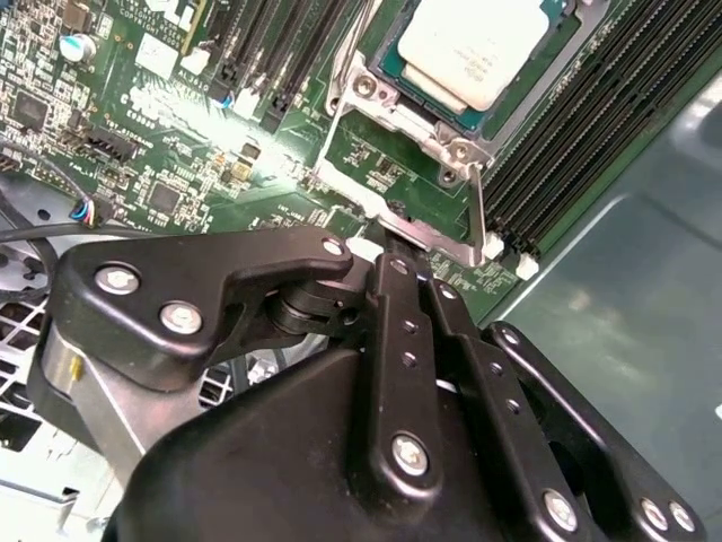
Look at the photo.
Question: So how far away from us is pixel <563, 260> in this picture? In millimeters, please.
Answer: 203

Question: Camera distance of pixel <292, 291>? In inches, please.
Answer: 4.2

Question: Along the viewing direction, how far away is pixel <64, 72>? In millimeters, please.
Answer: 169

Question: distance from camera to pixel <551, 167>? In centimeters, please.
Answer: 19.0

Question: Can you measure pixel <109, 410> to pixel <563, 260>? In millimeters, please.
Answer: 191

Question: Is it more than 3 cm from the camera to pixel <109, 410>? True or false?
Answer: true

